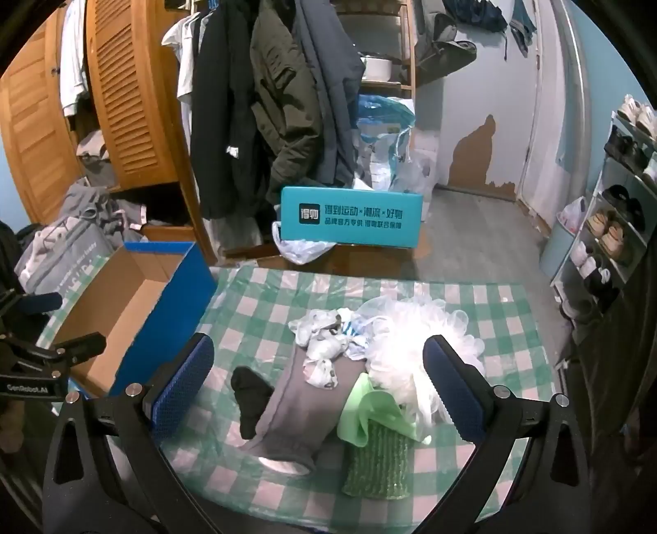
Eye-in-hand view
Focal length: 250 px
Give me the depth of the spot at [221, 409]. A rough figure will do.
Answer: 289mm.
From this vantage point, how far off is the spot at [508, 422]? A rough figure will do.
Answer: 46mm.
Tell me the depth offset from the spot at [408, 377] to the spot at [235, 116]. A rough figure will do.
Answer: 328mm.
Find the depth of the spot at [528, 231]. A rough figure will do.
Answer: 1152mm.
Give the 3D distance separating the spot at [528, 231] and the spot at [315, 351]. A rough figure will do.
Answer: 1589mm.
Is the spot at [315, 351] less than 520mm out from the lens? Write 1 for yes and 0 for no.
Answer: 1
